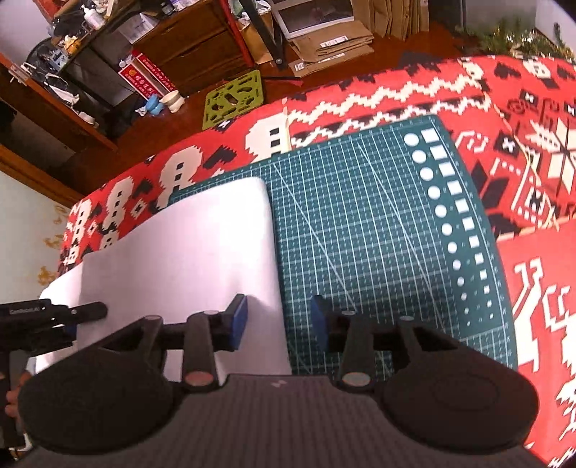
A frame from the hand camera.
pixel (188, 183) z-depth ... 29 cm
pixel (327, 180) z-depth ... 22 cm
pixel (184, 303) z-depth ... 20 cm
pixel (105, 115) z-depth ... 153 cm
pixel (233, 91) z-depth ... 108 cm
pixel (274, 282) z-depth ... 19 cm
